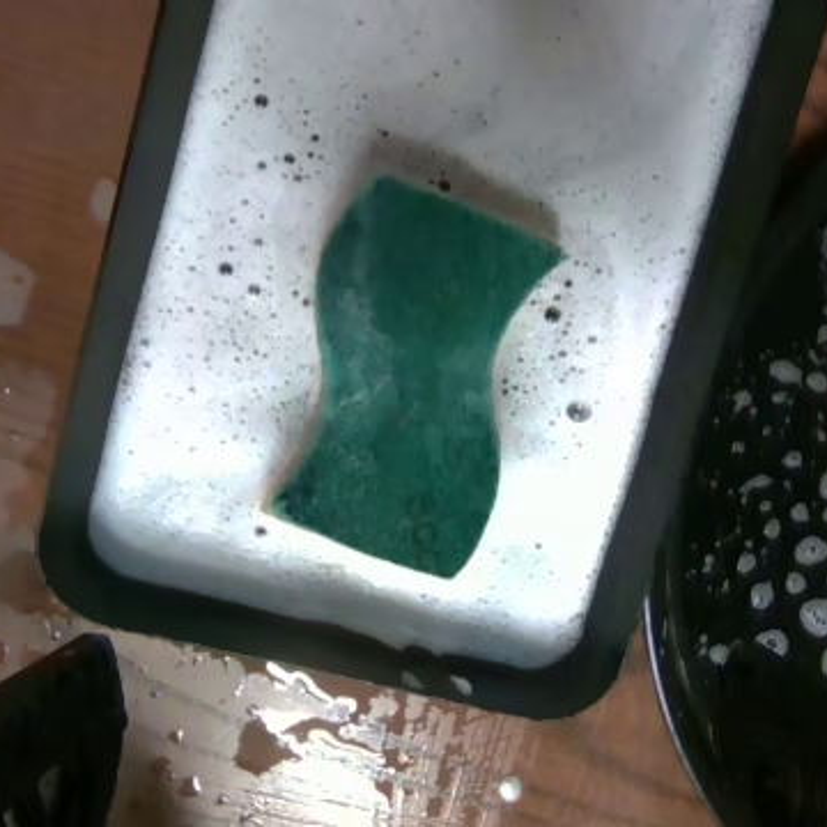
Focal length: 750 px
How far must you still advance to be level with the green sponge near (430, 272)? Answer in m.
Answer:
0.16
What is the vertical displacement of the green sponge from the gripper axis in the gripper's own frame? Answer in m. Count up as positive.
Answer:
0.01
